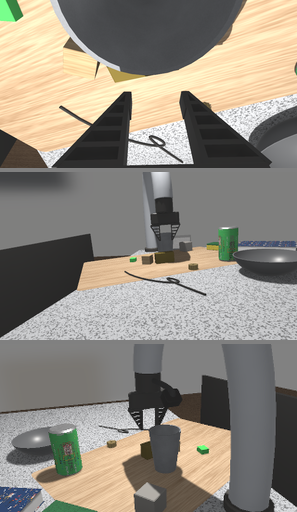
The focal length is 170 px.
### What distance along the pointing axis separates the jaws from the block at x=9, y=11?
1. 0.070 m
2. 0.037 m
1. 0.070 m

### I'm aiming for the block at x=9, y=11: left or right from here?
1. left
2. right
1. left

